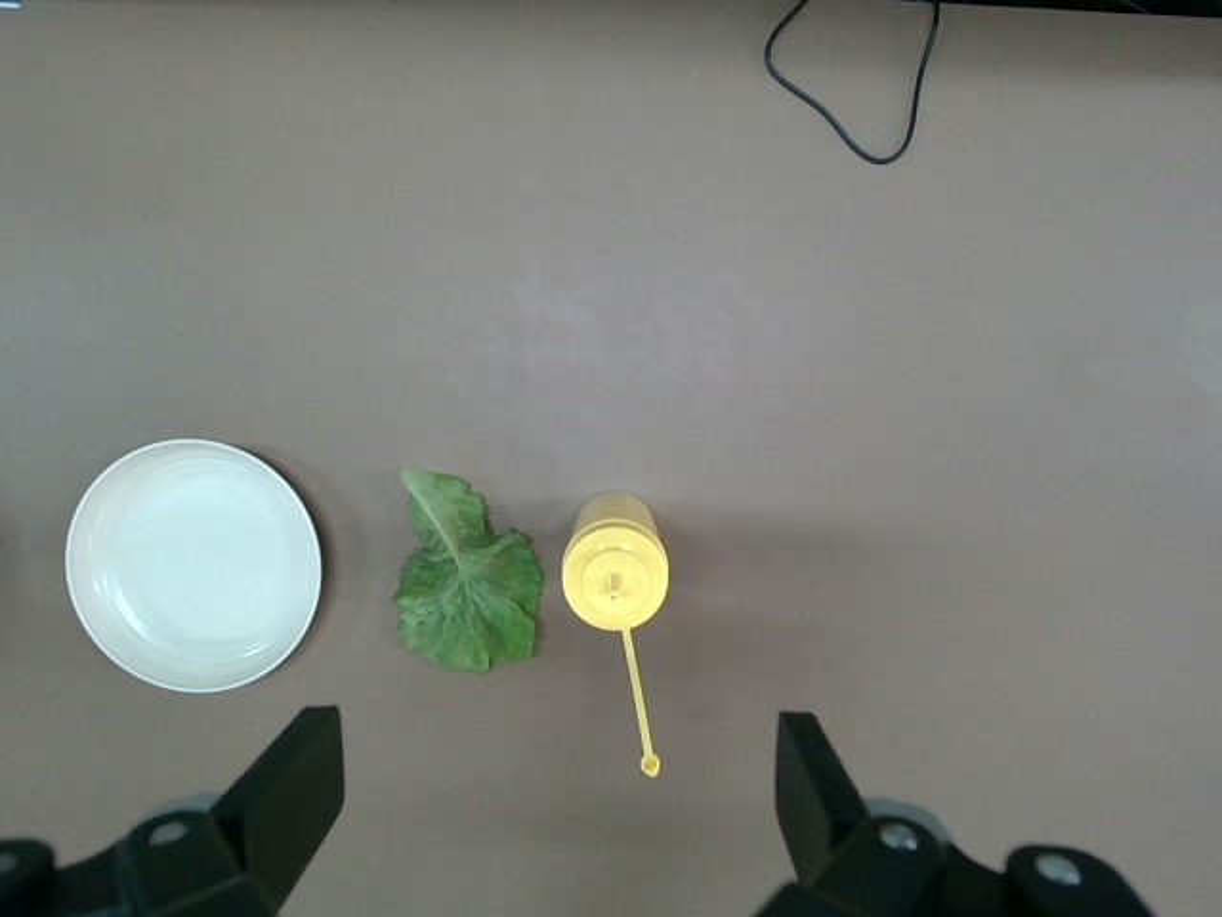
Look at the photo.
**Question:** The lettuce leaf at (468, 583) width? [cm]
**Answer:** 11.2 cm

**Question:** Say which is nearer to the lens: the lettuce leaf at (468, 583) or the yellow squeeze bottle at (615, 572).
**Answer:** The yellow squeeze bottle

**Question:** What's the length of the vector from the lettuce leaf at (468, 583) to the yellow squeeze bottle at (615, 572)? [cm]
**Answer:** 19.9 cm

